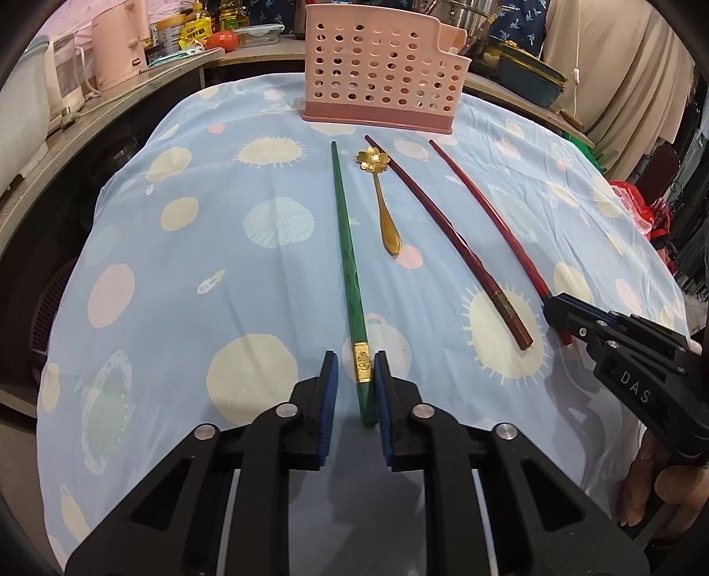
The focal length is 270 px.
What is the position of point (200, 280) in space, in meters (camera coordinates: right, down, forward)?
(-0.090, -0.004, 0.140)

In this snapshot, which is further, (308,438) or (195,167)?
(195,167)

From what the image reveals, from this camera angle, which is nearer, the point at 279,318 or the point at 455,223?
the point at 279,318

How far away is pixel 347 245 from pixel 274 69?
0.612 m

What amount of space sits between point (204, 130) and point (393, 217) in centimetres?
23.6

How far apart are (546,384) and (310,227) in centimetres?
17.8

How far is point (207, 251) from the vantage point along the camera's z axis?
151mm

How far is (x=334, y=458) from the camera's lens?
10.1 centimetres

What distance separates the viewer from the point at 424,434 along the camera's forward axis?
0.071 metres

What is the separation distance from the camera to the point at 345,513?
0.086 meters

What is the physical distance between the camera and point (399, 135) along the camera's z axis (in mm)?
260

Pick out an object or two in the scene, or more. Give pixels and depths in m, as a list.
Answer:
- gold flower spoon (384, 208): 0.188 m
- green chopstick (348, 257): 0.160 m
- bright red chopstick (496, 221): 0.197 m
- dark red chopstick (448, 231): 0.181 m
- pink perforated holder (380, 71): 0.220 m

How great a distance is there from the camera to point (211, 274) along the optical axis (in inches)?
5.62

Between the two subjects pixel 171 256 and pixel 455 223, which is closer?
pixel 171 256

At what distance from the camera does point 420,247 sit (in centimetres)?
17.1

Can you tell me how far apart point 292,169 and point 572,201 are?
0.319m

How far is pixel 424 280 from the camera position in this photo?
0.157 meters

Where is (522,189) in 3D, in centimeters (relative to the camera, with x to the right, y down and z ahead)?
(17.6, -10.4, 23.5)
